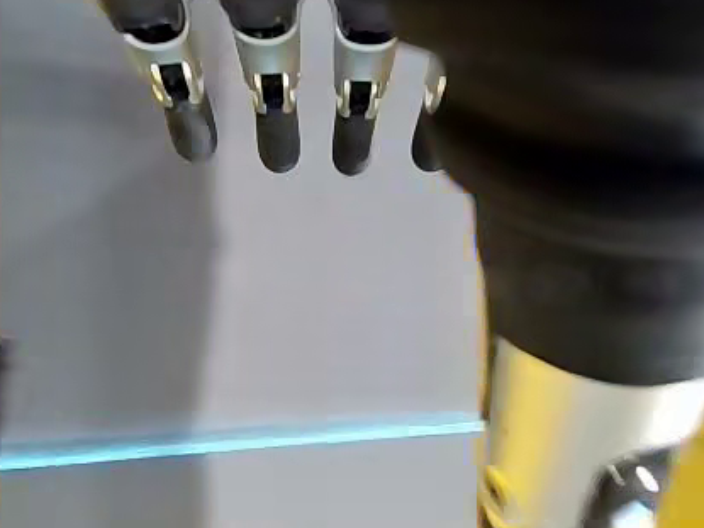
Q1. How far away from the viewer does the spot at pixel (589, 348) sit? Reply in plain English.
A1. Somewhere near 0.14m.

Q2. Distance of the spot at pixel (660, 0) from the lens? Reply in plain English.
A2. That's 0.11m.

Q3. What distance is the spot at pixel (533, 258) from the camera at? Reply in plain English.
A3. 0.13m or so.

Q4. Estimate how far from the lens the spot at pixel (487, 382) is. Reply in plain English.
A4. About 0.18m from the camera.

Q5. What's the camera's distance to the spot at pixel (533, 126)? Reply in plain English.
A5. About 0.11m.

Q6. Judging from the image, how far is the spot at pixel (487, 382) from the spot at pixel (589, 348)? Reply in plain English.
A6. Roughly 0.05m.

